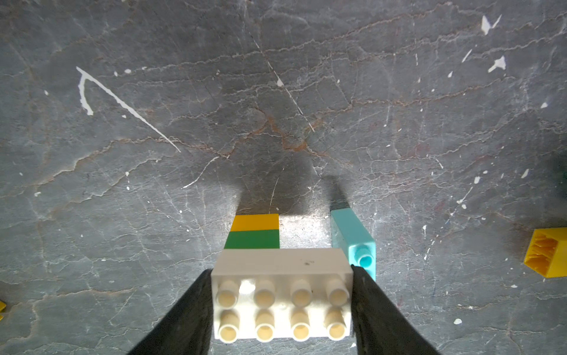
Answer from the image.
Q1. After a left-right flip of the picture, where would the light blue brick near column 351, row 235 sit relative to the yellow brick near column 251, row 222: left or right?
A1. Left

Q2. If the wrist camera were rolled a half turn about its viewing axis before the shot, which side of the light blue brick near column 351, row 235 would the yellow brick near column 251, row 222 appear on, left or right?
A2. Right

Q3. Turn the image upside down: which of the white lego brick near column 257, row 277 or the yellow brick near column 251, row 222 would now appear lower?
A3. The yellow brick

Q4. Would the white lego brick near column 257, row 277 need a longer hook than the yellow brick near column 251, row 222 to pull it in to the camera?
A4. No

